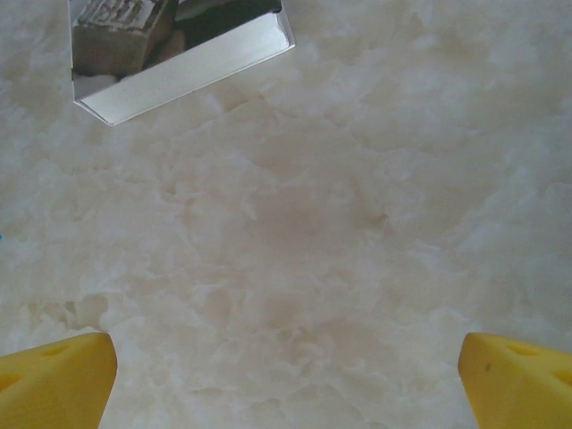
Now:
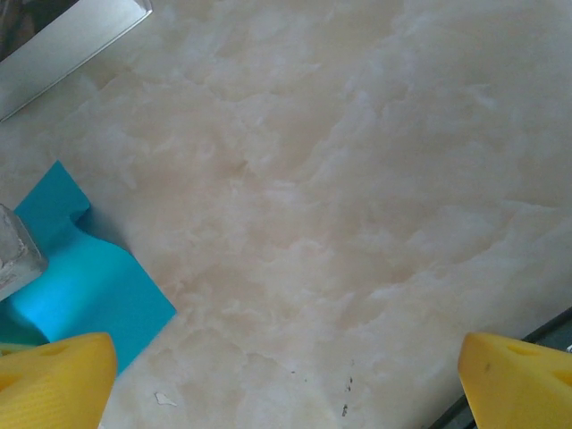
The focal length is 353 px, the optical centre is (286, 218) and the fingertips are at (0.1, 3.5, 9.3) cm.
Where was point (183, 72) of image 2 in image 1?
[323, 111]
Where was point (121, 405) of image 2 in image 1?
out of view
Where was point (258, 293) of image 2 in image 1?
[389, 357]
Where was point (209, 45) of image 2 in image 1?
[354, 89]
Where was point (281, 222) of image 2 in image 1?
[421, 285]
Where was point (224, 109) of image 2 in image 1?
[366, 157]
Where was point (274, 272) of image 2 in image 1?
[410, 337]
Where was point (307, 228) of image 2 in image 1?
[452, 297]
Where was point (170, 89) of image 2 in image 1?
[306, 126]
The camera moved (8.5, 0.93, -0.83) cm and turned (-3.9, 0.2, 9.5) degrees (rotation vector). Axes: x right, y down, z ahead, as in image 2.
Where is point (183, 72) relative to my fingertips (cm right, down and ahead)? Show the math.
Match in image 1: (323, 111)
Lens distortion: small
With the camera's turn undone = (323, 111) rotated by (3.9, -0.2, -9.5) degrees = (302, 80)
Disparity in x = 302 - 183 = 119 px
Pixels from centre = 302 - 286 = 16 px
Depth = (focal length × move right - pixels from centre × move ahead) / disparity = (353 × 8.5 - 16 × (-0.83)) / 119 = (3000.5 - (-13.28)) / 119 = 3013.78 / 119 = 25.3 cm
Right of the camera = (x - centre x) × depth / focal length = (183 - 286) × 25.3 / 353 = -7.4 cm
Down from the camera = (y - centre y) × depth / focal length = (72 - 218) × 25.3 / 353 = -10.5 cm
Offset = (right, down, depth) - fingertips = (-7.4, -10.5, 25.3) - (0.1, 3.5, 9.3) = (-7.5, -14.0, 16.0) cm
Between the fingers? no
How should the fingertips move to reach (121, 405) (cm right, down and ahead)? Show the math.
Match in image 1: out of view, so can't triangulate
Depth by eye ≈ 22.8 cm
Right of the camera ≈ -10.8 cm
Down from the camera ≈ 12.3 cm
Offset = (right, down, depth) - fingertips = (-10.8, 12.3, 22.8) - (0.1, 3.5, 9.3) = (-10.9, 8.8, 13.5) cm
Between the fingers? no
